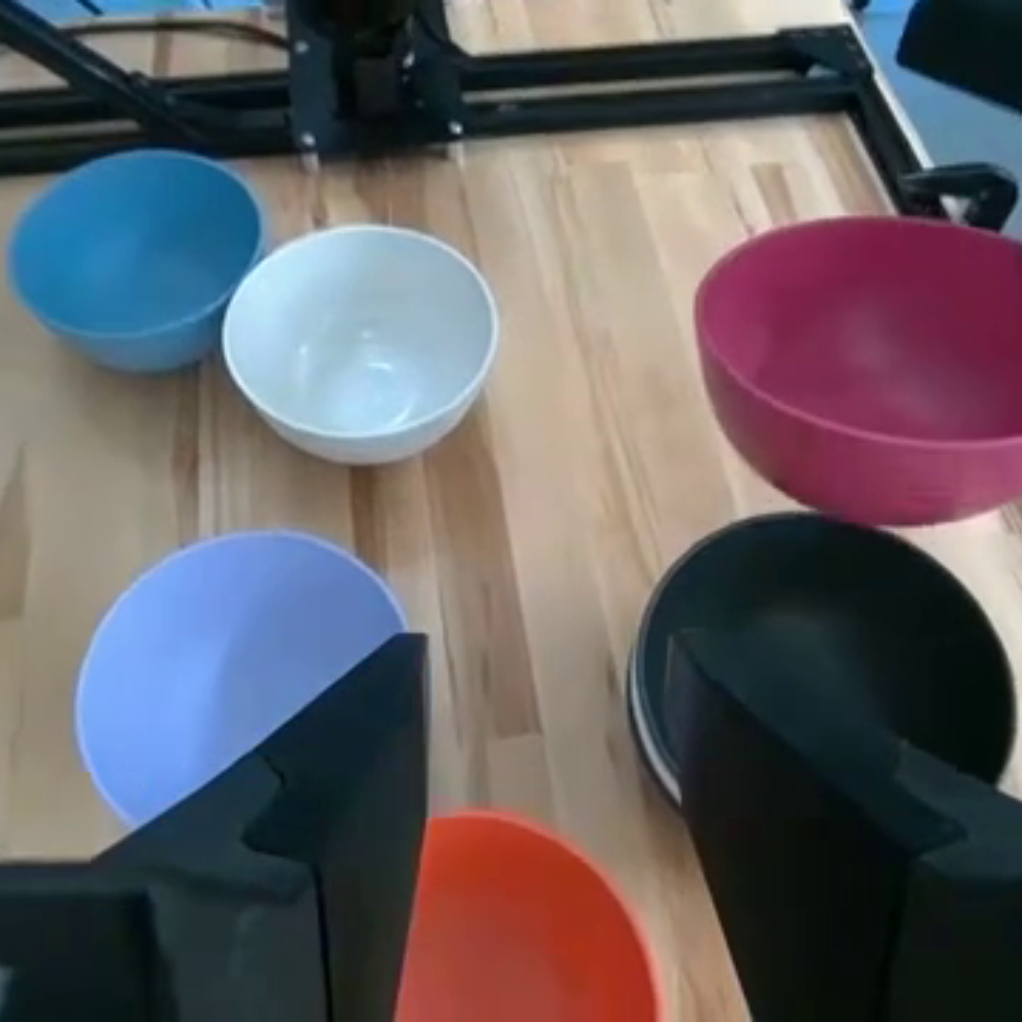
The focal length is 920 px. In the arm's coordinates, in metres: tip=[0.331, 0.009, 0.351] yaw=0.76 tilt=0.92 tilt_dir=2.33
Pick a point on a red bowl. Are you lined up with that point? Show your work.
Red bowl: at (918, 378)
Spot straight below the gripper: (495, 973)
Offset right in the image ≈ 0.171 m
Offset up in the image ≈ 0.200 m
Image right, in the arm's axes = (cos(yaw), sin(yaw)) = (cos(0.76), sin(0.76)) = (0.725, 0.689)
Image up, in the arm's axes = (-sin(yaw), cos(yaw)) = (-0.689, 0.725)
Move = offset right × image right + offset up × image up = 0.171 × (0.725, 0.689) + 0.200 × (-0.689, 0.725) = (-0.014, 0.263) m
Goal = tip + move = (0.331, 0.009) + (-0.014, 0.263) = (0.317, 0.272) m
Distance to move = √((-0.014)² + 0.263²) = 0.263 m
Lined up (within 0.02 m)? 0.263 ≥ 0.02, so no
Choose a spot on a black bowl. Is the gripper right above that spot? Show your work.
Black bowl: at (855, 614)
Spot straight below the gripper: (495, 973)
Offset right in the image ≈ 0.188 m
Offset up in the image ≈ 0.164 m
Image right, in the arm's axes = (cos(yaw), sin(yaw)) = (cos(0.76), sin(0.76)) = (0.725, 0.689)
Image up, in the arm's axes = (-sin(yaw), cos(yaw)) = (-0.689, 0.725)
Move = offset right × image right + offset up × image up = 0.188 × (0.725, 0.689) + 0.164 × (-0.689, 0.725) = (0.023, 0.248) m
Goal = tip + move = (0.331, 0.009) + (0.023, 0.248) = (0.354, 0.257) m
Distance to move = √(0.023² + 0.248²) = 0.249 m
Lined up (within 0.02 m)? 0.249 ≥ 0.02, so no
